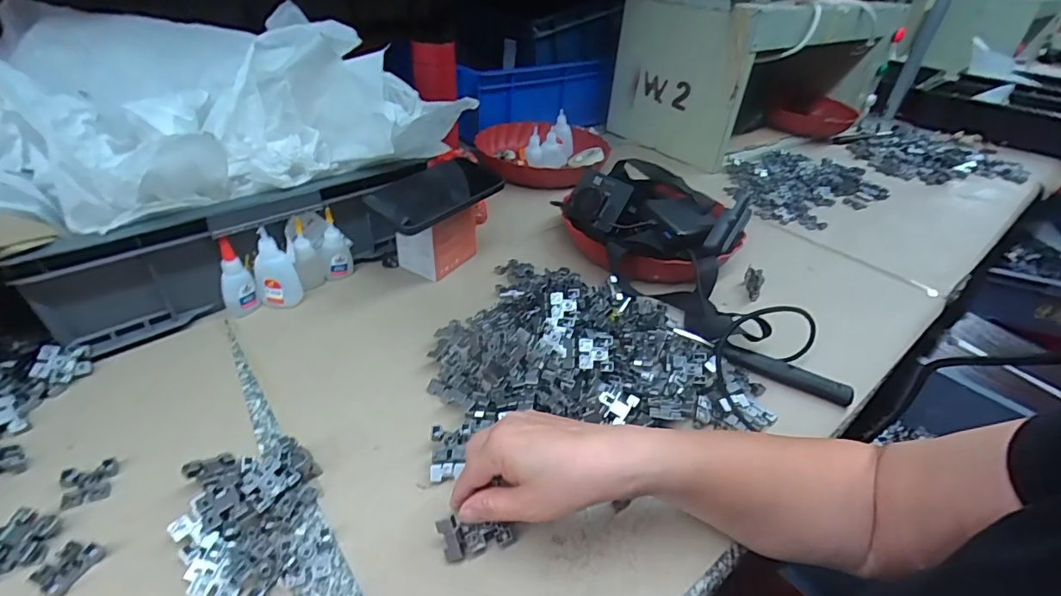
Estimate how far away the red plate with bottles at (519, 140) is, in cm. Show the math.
Edge pixels: (476, 154), (610, 154)
Physical size across the view ~ 25.1 cm
Size in the image = 610 - 476 = 134 px
Focal length ~ 490 px
Depth = focal length * physical size / size in the image = 490 * 25.1 / 134 = 91.8 cm
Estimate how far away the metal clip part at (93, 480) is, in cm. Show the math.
Edge pixels: (59, 484), (119, 469)
Physical size across the view ~ 4.6 cm
Size in the image = sqrt((119 - 59)**2 + (484 - 469)**2) = 62 px
Depth = focal length * physical size / size in the image = 490 * 4.6 / 62 = 36.4 cm
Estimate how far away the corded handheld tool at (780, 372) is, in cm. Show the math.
Edge pixels: (722, 350), (853, 399)
Physical size across the view ~ 14.4 cm
Size in the image = sqrt((853 - 722)**2 + (399 - 350)**2) = 140 px
Depth = focal length * physical size / size in the image = 490 * 14.4 / 140 = 50.4 cm
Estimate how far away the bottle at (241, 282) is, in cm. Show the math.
Edge pixels: (225, 237), (244, 315)
Physical size across the view ~ 8.4 cm
Size in the image = sqrt((244 - 225)**2 + (315 - 237)**2) = 80 px
Depth = focal length * physical size / size in the image = 490 * 8.4 / 80 = 51.5 cm
